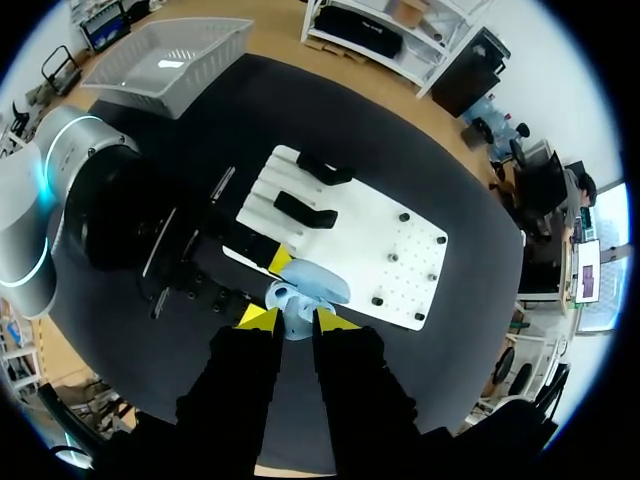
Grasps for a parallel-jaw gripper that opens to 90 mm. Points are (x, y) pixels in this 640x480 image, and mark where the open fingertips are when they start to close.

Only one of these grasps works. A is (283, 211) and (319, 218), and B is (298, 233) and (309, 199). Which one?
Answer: B

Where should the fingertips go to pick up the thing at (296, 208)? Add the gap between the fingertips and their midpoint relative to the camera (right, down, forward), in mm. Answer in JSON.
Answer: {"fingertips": [[294, 231], [308, 198]], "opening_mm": 43, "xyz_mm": [-5, -22, 245]}

